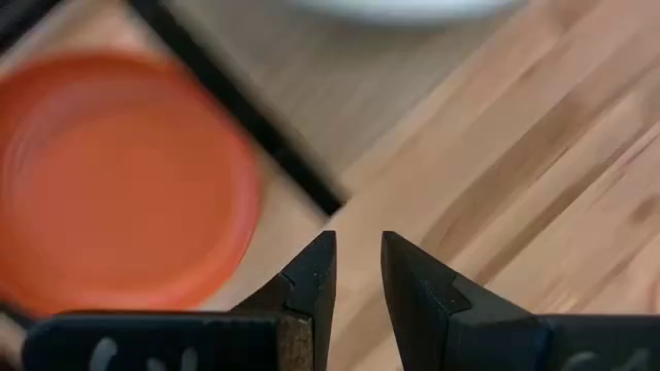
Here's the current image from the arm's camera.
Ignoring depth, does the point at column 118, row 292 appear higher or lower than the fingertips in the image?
Lower
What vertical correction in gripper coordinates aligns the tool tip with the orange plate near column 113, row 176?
0.022 meters down
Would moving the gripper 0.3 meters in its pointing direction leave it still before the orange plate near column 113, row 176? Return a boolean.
False
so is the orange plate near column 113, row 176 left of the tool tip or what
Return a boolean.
True
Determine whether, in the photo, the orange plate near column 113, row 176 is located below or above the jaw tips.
Above
